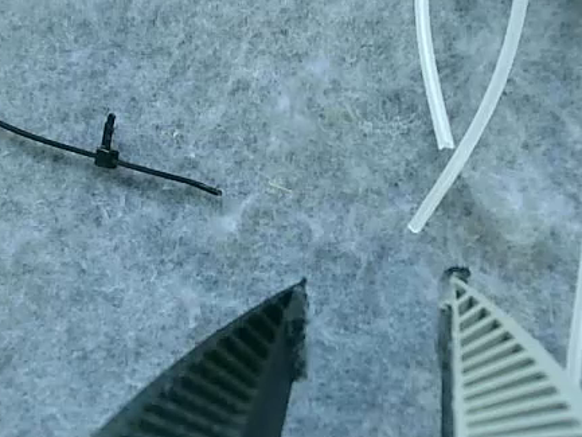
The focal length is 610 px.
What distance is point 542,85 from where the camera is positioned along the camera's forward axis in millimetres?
130

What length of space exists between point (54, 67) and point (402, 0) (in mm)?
99

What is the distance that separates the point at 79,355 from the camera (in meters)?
0.164

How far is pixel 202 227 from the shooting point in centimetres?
15.5

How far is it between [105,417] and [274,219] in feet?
0.223

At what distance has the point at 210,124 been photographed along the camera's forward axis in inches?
6.15

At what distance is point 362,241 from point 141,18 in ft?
0.282

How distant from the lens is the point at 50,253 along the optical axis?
16.9 cm

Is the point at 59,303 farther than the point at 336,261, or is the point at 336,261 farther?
the point at 59,303

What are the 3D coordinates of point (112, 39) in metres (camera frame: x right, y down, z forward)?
(-0.049, -0.049, 0.168)

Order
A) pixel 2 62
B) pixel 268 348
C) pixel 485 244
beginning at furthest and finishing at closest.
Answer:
1. pixel 2 62
2. pixel 485 244
3. pixel 268 348

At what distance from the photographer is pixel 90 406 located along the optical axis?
0.161 metres

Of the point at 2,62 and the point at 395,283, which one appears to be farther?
the point at 2,62

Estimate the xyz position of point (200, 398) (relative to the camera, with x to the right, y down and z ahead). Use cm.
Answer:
(-1.4, 2.9, 9.8)

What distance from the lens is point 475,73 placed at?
0.442 ft

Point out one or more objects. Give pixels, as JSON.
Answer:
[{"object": "black cable tie", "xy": [102, 151]}]

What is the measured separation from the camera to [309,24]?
0.149 m

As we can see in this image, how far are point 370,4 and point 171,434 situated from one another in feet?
0.345
